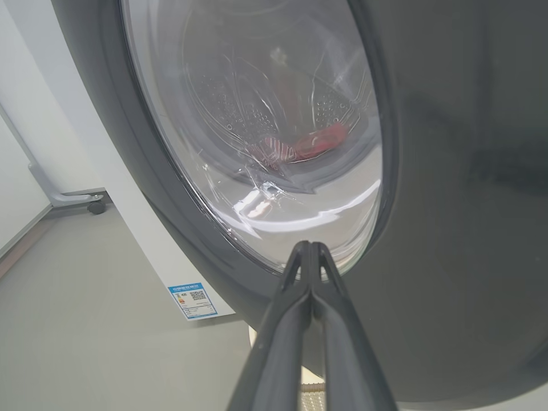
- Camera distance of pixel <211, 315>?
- approx. 55.7 centimetres
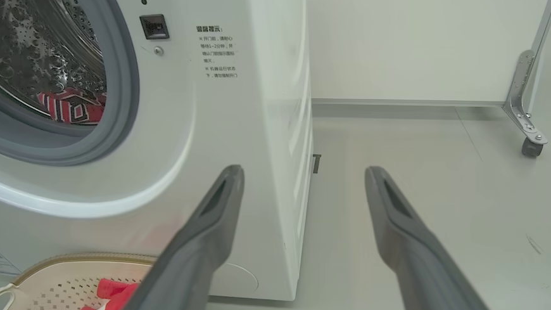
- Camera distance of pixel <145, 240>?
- approx. 44.2 centimetres
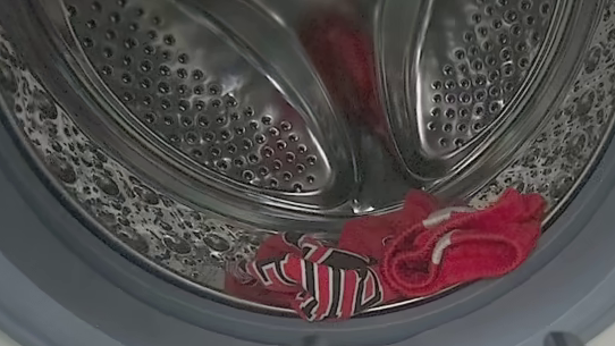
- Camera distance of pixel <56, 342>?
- approx. 23.8 centimetres
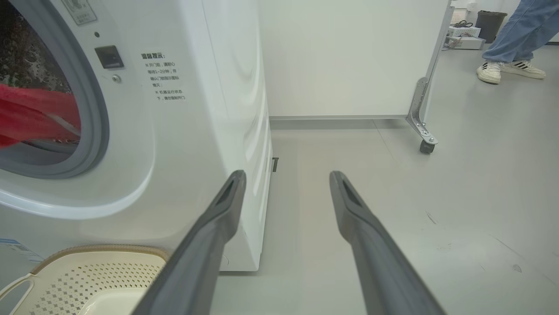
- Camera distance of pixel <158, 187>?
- approx. 29.2 centimetres
